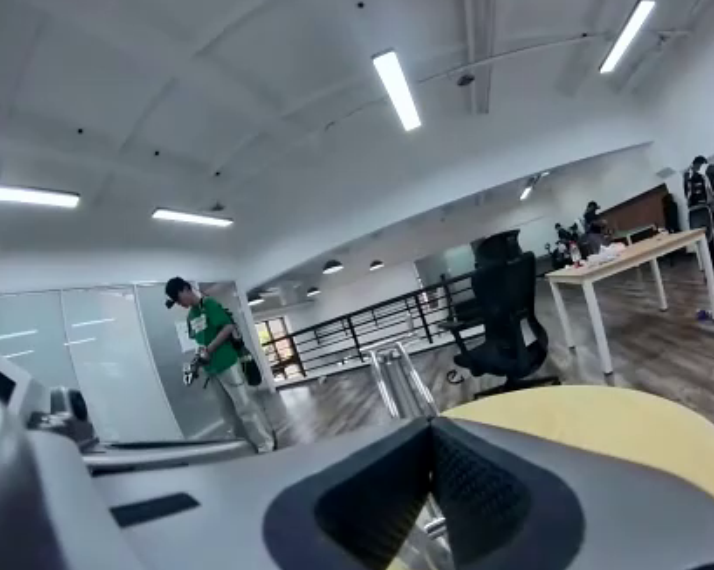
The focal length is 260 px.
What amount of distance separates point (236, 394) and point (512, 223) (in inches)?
217.52

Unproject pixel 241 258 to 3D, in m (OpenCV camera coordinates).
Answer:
(-2.493, -0.556, 5.735)

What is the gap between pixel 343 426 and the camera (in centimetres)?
241.2

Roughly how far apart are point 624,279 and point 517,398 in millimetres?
4829

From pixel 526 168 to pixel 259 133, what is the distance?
13.271ft

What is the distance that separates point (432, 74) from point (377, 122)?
1148mm

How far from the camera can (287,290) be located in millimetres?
6229

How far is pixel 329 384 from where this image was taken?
4350mm

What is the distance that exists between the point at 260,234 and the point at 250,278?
3.128ft

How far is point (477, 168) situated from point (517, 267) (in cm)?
312.0

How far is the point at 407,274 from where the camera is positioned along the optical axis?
5111mm

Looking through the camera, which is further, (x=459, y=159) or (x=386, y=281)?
(x=386, y=281)

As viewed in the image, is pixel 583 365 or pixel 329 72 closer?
pixel 583 365

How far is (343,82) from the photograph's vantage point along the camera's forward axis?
295.5cm

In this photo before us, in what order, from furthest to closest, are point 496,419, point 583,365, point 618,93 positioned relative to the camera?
1. point 618,93
2. point 583,365
3. point 496,419

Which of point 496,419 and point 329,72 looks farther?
point 329,72

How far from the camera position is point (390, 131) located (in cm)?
401.9

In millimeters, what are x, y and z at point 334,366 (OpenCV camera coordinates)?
(-486, 1625, 5236)

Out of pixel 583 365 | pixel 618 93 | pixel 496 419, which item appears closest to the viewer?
pixel 496 419

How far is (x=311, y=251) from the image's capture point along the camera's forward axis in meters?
4.981

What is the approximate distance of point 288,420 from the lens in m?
3.169

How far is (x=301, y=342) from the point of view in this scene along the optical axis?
565.7 centimetres

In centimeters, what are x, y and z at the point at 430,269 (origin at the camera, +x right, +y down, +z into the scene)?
(154.1, -34.2, 543.5)
